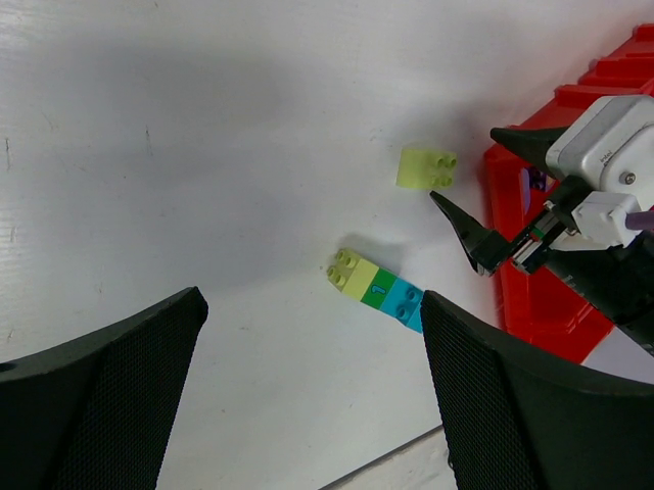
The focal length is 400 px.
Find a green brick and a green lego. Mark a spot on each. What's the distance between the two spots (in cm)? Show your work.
Green brick: pixel (373, 298), depth ≈ 32.1 cm
Green lego: pixel (425, 168), depth ≈ 33.1 cm
Offset in the image plane ≈ 11.5 cm
Depth offset = 33.1 - 32.1 = 1.0 cm
Straight-line distance = √(offset in the image plane² + depth offset²) = √(11.5² + 1.0²) = 11.5 cm
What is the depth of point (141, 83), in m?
0.21
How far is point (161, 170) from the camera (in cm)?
23.6
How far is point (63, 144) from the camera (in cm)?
20.5
